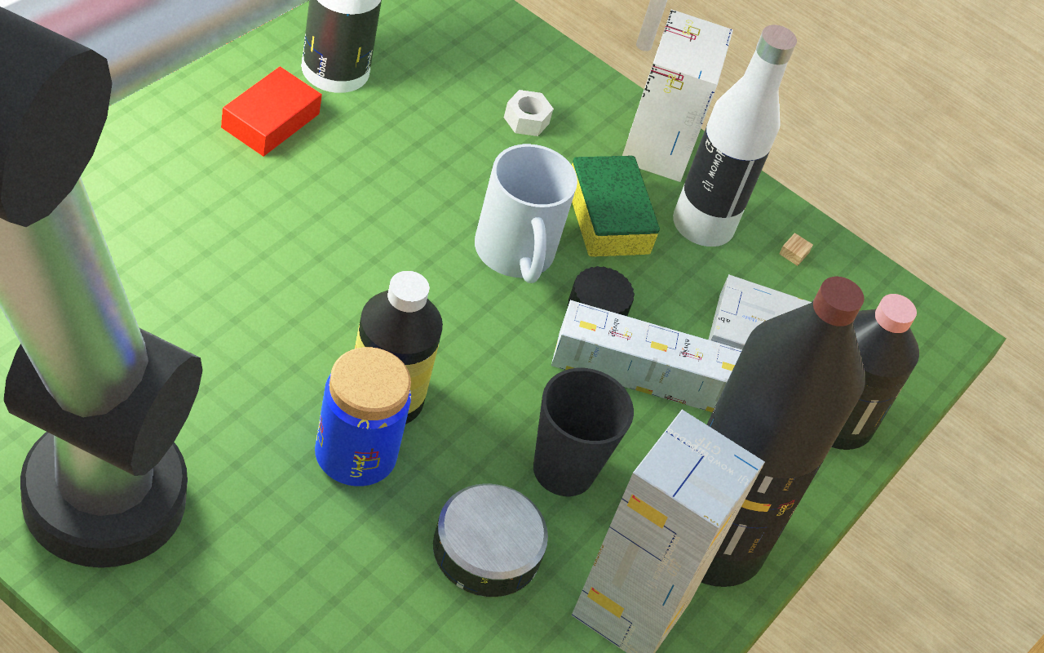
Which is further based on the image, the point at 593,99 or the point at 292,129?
the point at 593,99

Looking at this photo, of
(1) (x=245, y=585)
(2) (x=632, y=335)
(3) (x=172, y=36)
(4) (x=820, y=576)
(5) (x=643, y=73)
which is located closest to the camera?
(3) (x=172, y=36)

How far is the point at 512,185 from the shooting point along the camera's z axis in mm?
1509

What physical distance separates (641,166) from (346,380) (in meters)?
0.466

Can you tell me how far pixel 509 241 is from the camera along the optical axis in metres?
1.466

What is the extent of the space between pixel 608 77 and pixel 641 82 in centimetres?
124.5

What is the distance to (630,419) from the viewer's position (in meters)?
1.310

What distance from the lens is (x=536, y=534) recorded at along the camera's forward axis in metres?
1.295

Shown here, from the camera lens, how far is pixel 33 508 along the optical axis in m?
1.228

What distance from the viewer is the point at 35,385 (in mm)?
1131

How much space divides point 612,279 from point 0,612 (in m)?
1.015

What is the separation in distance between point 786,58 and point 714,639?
0.481 m

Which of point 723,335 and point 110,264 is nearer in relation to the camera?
point 110,264

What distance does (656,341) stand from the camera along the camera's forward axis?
4.677 ft

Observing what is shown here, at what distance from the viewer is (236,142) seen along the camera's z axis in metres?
1.537

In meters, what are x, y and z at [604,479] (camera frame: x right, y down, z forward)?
(0.067, 0.124, 1.382)

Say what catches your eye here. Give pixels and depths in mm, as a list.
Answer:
- cap [603, 290]: 1474 mm
- nut [525, 119]: 1599 mm

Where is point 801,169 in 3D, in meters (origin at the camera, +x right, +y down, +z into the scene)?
(0.470, -0.264, 2.857)
